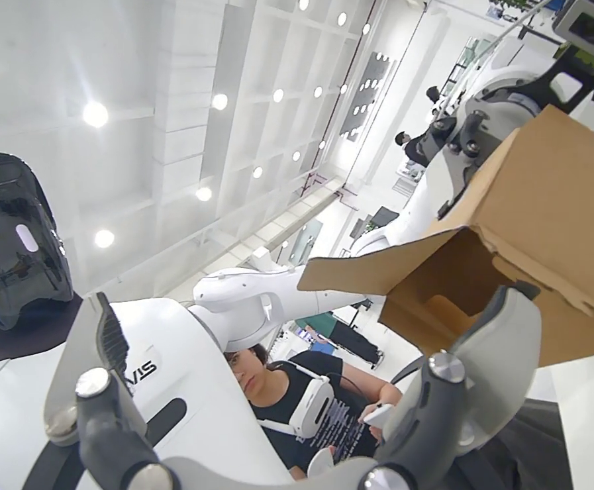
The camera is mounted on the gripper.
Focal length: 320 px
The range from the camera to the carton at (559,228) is 128 mm.
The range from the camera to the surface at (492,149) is 202 mm.
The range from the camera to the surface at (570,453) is 355 mm.
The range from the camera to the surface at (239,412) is 359 mm.
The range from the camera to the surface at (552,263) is 120 mm.
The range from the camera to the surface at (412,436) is 67 mm.
